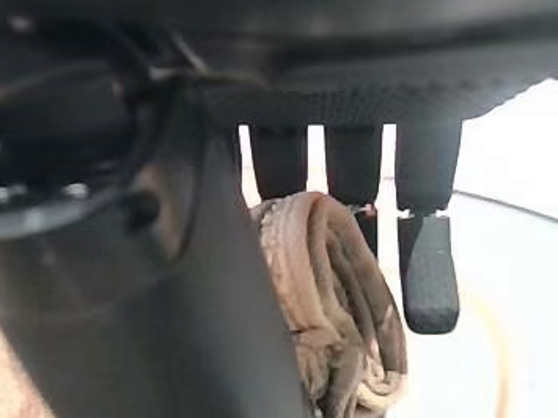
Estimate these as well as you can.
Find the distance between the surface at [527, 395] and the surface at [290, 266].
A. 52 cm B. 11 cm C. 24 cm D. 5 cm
B.
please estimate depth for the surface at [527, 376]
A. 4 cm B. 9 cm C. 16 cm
C.
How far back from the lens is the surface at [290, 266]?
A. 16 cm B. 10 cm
B.
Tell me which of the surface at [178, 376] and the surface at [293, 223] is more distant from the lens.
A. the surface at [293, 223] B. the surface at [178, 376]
A.
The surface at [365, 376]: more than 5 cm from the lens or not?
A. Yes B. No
A.
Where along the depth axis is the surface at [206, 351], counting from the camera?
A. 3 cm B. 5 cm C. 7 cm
C.
